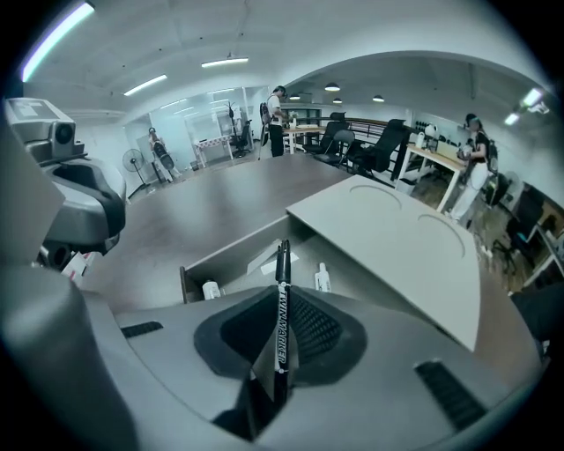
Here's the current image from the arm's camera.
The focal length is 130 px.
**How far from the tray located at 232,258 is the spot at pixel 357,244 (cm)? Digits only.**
13.2

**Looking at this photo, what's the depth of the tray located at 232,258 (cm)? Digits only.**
14.2

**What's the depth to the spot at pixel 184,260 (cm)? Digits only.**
17.1

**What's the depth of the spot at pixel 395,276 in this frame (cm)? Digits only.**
8.6

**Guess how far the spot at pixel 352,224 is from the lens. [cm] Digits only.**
13.6

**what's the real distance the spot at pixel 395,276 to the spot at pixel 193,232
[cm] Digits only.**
29.2

